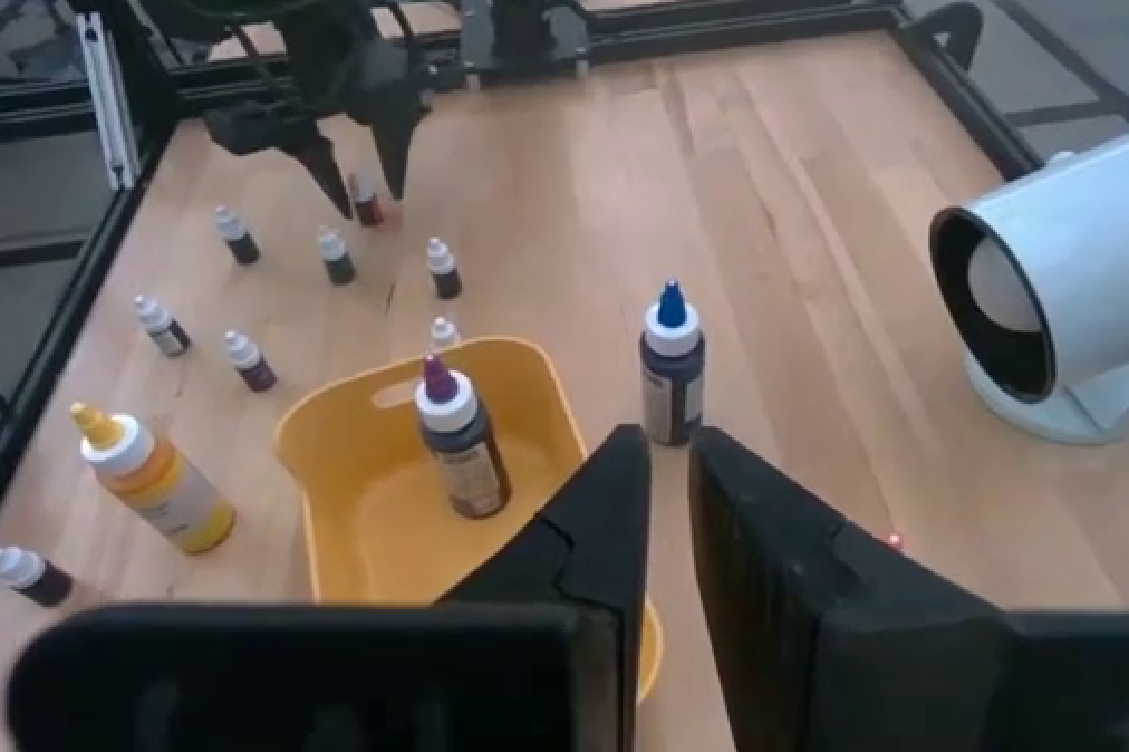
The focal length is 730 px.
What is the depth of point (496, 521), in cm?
40.4
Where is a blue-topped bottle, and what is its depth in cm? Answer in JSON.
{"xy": [672, 340], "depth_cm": 36.6}
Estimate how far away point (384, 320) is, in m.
0.515
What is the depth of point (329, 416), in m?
0.374
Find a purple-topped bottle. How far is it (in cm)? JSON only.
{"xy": [458, 436], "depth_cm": 35.1}
